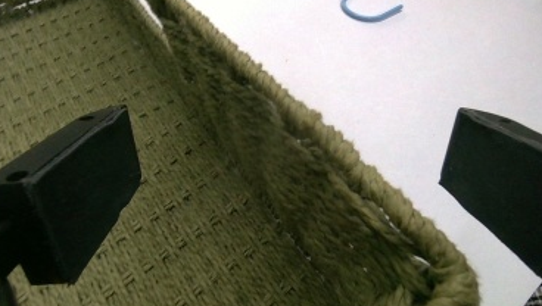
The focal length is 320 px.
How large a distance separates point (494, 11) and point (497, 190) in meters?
0.339

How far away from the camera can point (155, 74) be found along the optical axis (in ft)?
0.852

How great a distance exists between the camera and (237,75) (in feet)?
0.356

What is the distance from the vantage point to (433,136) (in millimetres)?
236

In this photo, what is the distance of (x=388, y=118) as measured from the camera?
0.244m

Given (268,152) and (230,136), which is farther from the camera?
(230,136)

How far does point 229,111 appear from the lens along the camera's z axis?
0.139 meters

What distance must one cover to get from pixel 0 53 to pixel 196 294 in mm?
265

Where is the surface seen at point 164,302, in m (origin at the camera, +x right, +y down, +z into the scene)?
(-0.056, 0.079, 0.170)

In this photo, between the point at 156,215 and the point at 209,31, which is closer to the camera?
the point at 209,31

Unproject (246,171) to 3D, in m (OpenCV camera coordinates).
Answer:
(-0.015, 0.011, 0.195)

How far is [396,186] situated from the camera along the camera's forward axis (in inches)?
8.39

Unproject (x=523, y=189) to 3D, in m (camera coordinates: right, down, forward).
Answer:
(0.056, 0.008, 0.070)

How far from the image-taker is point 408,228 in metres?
0.071

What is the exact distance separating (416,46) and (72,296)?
319 millimetres

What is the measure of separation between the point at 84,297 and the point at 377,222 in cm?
16.6

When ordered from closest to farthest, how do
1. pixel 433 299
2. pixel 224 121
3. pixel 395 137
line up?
1. pixel 433 299
2. pixel 224 121
3. pixel 395 137

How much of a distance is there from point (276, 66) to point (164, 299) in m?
0.192

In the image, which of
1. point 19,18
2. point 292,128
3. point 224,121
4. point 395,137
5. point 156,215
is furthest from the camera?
point 19,18

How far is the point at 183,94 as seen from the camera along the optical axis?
0.741 ft

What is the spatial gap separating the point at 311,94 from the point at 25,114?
215mm

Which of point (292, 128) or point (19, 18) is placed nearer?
point (292, 128)

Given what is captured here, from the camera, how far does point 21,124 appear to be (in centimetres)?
23.0
